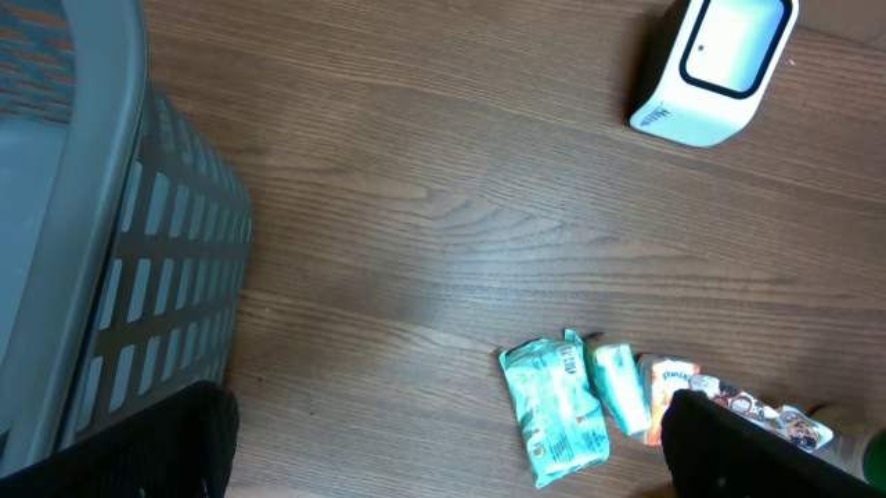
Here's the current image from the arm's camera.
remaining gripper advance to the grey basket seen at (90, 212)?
Approximately 42mm
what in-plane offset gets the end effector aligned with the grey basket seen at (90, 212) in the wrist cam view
Left 96mm; up 28mm
